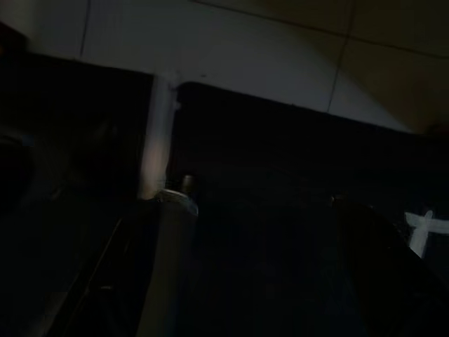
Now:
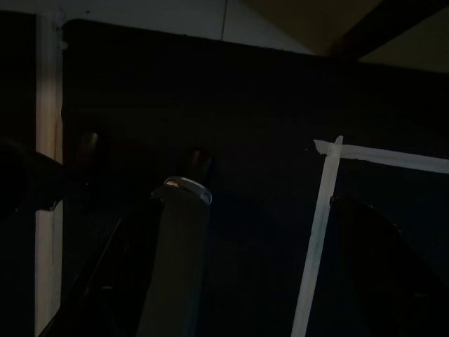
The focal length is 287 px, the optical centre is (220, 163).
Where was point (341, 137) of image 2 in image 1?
[430, 212]
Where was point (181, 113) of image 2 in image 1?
[282, 178]
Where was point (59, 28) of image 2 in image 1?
[175, 89]
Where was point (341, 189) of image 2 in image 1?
[426, 260]
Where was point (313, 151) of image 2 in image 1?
[403, 222]
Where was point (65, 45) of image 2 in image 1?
[178, 105]
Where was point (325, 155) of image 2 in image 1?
[414, 227]
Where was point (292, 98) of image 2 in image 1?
[389, 172]
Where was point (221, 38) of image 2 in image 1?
[327, 110]
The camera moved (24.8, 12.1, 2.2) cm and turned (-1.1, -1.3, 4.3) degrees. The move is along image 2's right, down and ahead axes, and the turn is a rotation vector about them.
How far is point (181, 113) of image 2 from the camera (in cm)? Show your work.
In image 1: (282, 178)
Lens distortion: small
Corrected for the turn = (282, 178) rotated by (1.1, 1.3, -4.3) degrees = (290, 168)
Disparity in x = 290 - 181 = 109 px
Pixels from centre = 290 - 220 = 70 px
Depth = (focal length * move right - pixels from centre * move ahead) / disparity = (287 * 24.8 - 70 * 2.2) / 109 = (7117.6 - 154) / 109 = 6963.6 / 109 = 63.9 cm
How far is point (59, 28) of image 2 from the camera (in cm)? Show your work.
In image 1: (175, 89)
Lens distortion: small
Corrected for the turn = (175, 89) rotated by (1.1, 1.3, -4.3) degrees = (176, 87)
Disparity in x = 176 - 59 = 117 px
Pixels from centre = 176 - 220 = -44 px
Depth = (focal length * move right - pixels from centre * move ahead) / disparity = (287 * 24.8 - (-44) * 2.2) / 117 = (7117.6 - (-96.8)) / 117 = 7214.4 / 117 = 61.7 cm
